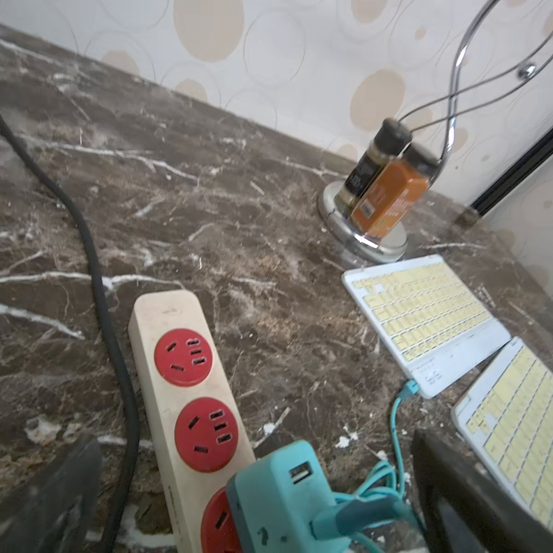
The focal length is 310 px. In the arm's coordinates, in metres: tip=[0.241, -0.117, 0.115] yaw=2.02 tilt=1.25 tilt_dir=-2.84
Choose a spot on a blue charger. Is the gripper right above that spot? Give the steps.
Blue charger: at (281, 498)
Where the gripper would land: (184, 500)
Offset right in the picture: about 0.026 m
Offset up in the picture: about -0.005 m
Picture right, in the arm's axes = (cos(yaw), sin(yaw)) = (cos(2.02), sin(2.02)) = (-0.434, 0.901)
Picture up, in the arm's axes = (-sin(yaw), cos(yaw)) = (-0.901, -0.434)
Move = offset right * picture right + offset up * picture up = 0.026 * (-0.434, 0.901) + (-0.005) * (-0.901, -0.434) = (-0.007, 0.026) m
New position = tip + move = (0.241, -0.117) + (-0.007, 0.026) = (0.234, -0.091) m
Distance to move = sqrt((-0.007)^2 + 0.026^2) = 0.027 m
Lined up (within 0.02 m)? 0.027 >= 0.02, so no
